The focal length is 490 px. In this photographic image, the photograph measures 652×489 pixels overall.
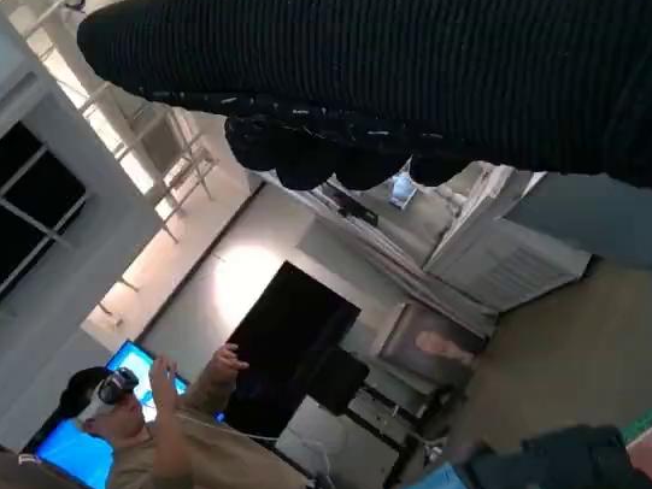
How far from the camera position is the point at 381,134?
0.260ft

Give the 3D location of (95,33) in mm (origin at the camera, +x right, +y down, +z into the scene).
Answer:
(-45, -41, 91)

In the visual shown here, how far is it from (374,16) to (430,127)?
19 mm

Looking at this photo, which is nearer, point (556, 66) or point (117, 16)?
point (556, 66)

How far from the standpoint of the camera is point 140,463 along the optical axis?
3.810 ft

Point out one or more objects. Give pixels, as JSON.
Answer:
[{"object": "person", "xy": [152, 453]}]

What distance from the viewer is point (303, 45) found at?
7.5cm

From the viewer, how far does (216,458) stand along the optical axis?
1234mm

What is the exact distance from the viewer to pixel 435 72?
2.78 inches

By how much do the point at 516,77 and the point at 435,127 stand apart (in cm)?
1.3

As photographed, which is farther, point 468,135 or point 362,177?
point 362,177

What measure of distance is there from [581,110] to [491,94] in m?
0.012

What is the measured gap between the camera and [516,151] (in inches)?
2.86

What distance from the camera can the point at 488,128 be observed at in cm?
7.2

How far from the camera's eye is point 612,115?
0.211 ft

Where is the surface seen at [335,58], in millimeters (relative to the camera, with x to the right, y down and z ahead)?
(1, -29, 74)

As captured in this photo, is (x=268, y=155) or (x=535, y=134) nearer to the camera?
(x=535, y=134)
